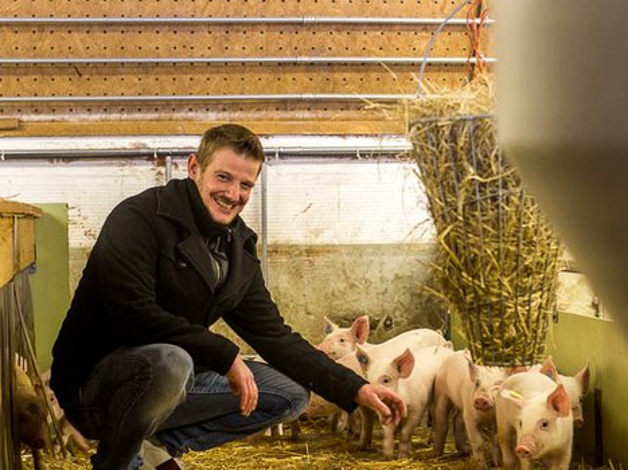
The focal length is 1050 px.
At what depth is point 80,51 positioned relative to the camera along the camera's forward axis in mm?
6198

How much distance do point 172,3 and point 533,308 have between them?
337 cm

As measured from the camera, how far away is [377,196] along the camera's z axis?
634cm

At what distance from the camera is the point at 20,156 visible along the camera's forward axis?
6.06m

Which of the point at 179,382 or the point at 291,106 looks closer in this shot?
the point at 179,382

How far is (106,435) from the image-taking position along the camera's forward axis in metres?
3.23

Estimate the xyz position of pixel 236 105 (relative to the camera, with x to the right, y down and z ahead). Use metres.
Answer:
(-0.47, -0.78, 6.33)

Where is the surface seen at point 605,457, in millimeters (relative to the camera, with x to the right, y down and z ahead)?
(1287, 982, 4630)

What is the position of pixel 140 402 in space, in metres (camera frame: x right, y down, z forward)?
(-0.52, 0.50, 3.15)

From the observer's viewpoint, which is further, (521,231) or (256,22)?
(256,22)

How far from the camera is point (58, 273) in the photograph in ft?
19.5

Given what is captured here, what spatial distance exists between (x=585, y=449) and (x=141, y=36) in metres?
3.44

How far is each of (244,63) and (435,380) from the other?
236 centimetres

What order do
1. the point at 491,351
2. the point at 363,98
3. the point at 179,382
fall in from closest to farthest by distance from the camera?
the point at 179,382 → the point at 491,351 → the point at 363,98

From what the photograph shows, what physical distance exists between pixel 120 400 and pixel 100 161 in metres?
3.14

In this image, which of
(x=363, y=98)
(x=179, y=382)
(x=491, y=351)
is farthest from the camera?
(x=363, y=98)

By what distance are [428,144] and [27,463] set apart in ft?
8.06

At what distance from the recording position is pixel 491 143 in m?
3.58

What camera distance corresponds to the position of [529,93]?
734 millimetres

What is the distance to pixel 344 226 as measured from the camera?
248 inches

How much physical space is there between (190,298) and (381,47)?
329 centimetres

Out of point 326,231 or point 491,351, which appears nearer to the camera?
point 491,351

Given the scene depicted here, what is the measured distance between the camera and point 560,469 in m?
4.08
